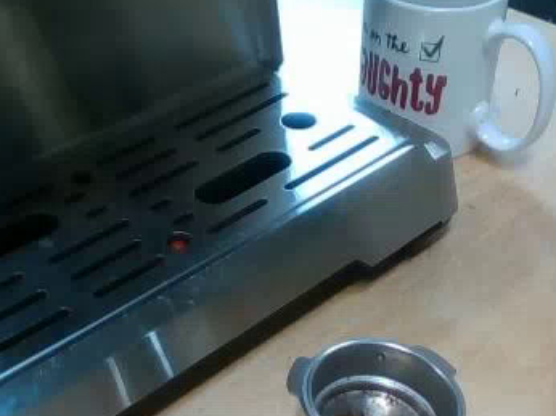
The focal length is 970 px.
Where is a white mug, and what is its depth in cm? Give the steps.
Pixel: (436, 28)
Endpoints: (361, 49), (554, 59)
Apparent span = sqrt((554 - 361)^2 + (59 - 49)^2) = 193 px
Physical span: about 10.9 cm
Depth = focal length * physical span / apparent span = 970 * 10.9 / 193 = 54.8 cm
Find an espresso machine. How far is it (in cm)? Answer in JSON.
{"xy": [58, 175], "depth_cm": 46.0}
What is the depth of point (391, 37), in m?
0.541
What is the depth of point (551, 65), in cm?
52.8
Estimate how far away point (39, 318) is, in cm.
38.3
